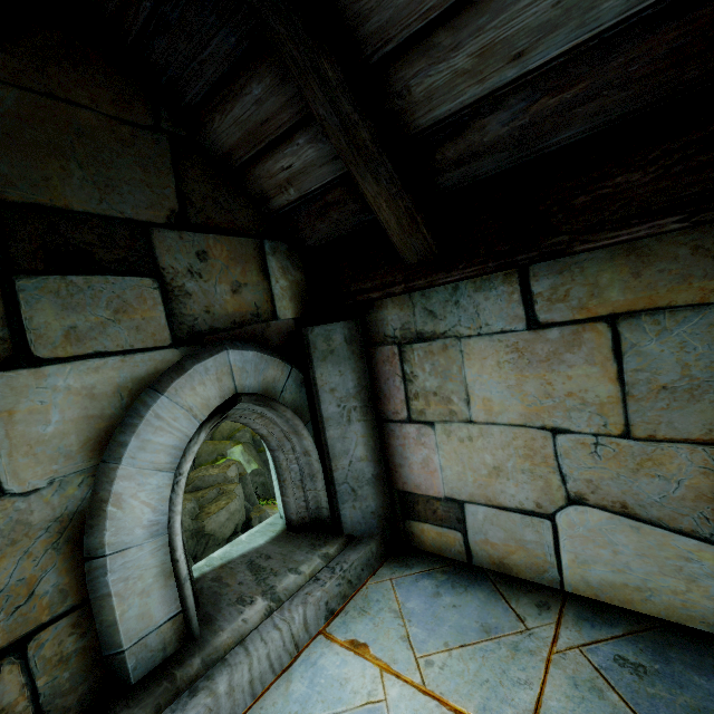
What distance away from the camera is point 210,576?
1881mm

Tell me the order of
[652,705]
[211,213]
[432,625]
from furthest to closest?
1. [211,213]
2. [432,625]
3. [652,705]

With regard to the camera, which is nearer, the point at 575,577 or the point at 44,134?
the point at 44,134

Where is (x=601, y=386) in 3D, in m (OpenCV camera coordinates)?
(0.97, 0.12, 1.41)

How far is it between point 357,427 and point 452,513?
69 cm

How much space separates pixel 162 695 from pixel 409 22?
7.87ft

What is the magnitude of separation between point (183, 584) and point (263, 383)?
0.91 meters

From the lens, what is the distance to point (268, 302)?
6.54 ft

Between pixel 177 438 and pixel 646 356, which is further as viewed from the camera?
pixel 177 438

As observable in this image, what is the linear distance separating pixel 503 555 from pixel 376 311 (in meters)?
1.41

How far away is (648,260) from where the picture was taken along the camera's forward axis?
1.27 meters

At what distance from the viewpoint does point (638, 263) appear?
129cm

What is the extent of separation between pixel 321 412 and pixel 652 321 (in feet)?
4.97

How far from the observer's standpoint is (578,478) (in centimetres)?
152

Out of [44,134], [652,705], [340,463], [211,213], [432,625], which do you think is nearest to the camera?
[652,705]

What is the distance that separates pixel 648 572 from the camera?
1.42m

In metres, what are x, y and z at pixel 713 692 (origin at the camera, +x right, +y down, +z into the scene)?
(1.13, 1.07, 1.14)

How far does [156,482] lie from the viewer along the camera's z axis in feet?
4.70

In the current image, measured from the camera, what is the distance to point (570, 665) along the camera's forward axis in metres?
1.29

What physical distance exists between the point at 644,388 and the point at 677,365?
0.42 ft

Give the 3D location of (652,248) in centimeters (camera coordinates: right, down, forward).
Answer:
(104, -38, 126)

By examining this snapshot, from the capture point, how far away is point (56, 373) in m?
1.26
